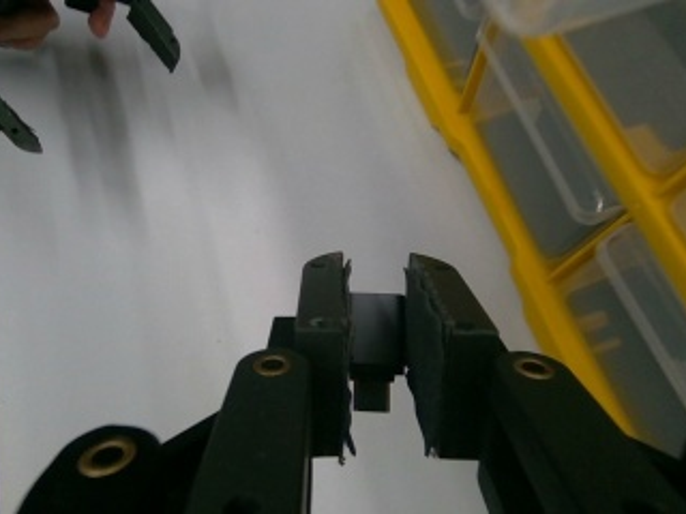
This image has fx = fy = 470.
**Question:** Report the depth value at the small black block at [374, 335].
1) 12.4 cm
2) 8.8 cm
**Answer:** 2

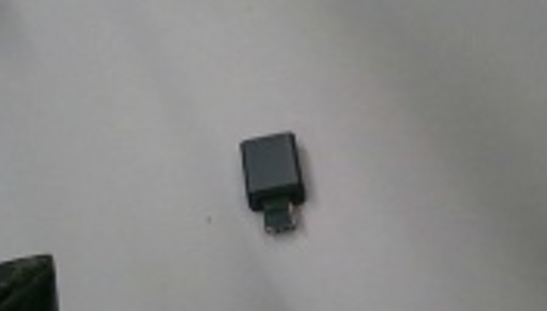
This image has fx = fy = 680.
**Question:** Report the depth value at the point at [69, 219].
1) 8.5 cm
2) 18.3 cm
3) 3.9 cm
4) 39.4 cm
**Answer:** 2

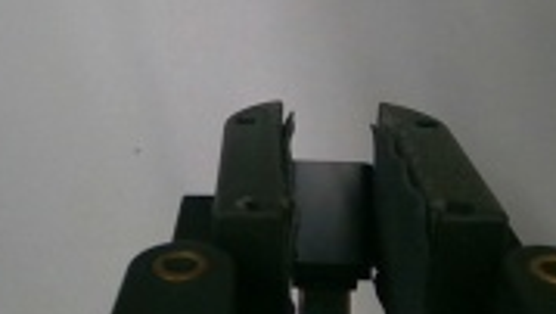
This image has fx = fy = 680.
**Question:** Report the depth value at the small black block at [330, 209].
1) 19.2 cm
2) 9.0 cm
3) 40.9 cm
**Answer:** 2

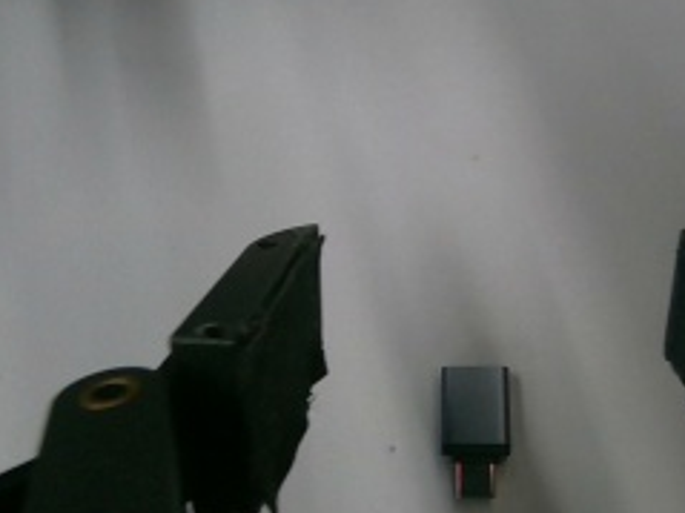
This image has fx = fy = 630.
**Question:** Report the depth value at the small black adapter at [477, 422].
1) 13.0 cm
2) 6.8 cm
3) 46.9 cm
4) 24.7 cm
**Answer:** 1

